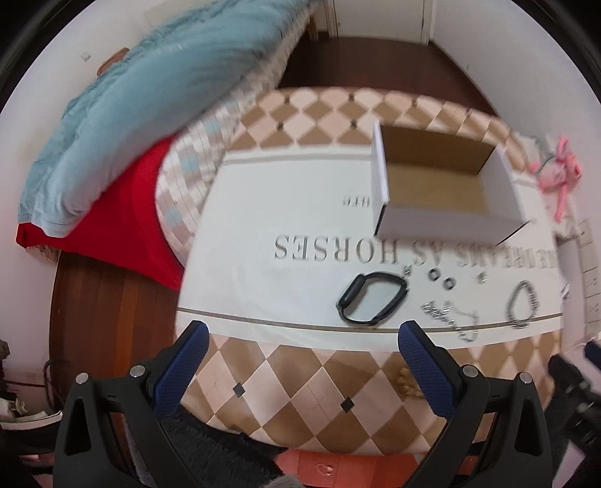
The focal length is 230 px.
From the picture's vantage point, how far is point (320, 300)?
243 mm

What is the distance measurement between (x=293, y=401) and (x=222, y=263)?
182 mm

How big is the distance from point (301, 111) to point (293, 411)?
1.457ft

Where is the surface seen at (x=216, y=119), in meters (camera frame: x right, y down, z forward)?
(-0.157, -0.251, 0.353)

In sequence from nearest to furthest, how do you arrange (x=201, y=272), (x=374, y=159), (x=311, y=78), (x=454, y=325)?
(x=454, y=325), (x=374, y=159), (x=201, y=272), (x=311, y=78)

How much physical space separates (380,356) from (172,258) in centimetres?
35.9

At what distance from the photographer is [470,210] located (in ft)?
0.800

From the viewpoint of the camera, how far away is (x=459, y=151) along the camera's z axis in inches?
9.24

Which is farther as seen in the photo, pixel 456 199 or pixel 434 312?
pixel 456 199

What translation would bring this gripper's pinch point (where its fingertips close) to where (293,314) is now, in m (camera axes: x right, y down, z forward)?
(-0.008, 0.029, 0.112)

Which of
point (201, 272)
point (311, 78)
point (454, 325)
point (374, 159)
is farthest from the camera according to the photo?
point (311, 78)

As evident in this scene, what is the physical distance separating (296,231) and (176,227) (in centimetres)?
18.9

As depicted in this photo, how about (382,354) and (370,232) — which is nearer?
(382,354)

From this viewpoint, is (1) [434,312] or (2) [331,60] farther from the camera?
(2) [331,60]

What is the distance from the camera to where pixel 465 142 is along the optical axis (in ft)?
0.714

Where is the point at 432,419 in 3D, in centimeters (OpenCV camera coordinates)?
(14.6, 18.4, 17.6)

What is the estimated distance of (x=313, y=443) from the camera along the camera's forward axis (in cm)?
19.0

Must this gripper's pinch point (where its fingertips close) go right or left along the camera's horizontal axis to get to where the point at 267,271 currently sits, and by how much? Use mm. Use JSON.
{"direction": "left", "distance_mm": 39}

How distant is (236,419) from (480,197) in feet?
1.409

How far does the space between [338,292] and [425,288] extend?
0.099 m

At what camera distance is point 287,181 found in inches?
11.86

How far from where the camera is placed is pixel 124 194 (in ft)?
0.940

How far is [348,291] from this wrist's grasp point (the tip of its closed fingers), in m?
0.110

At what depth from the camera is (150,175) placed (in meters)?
0.286

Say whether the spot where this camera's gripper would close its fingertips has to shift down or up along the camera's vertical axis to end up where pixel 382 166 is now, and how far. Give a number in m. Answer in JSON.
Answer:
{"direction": "up", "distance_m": 0.121}

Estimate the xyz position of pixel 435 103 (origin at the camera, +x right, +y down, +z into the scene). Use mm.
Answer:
(260, -295, 321)

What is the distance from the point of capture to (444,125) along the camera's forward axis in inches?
11.84
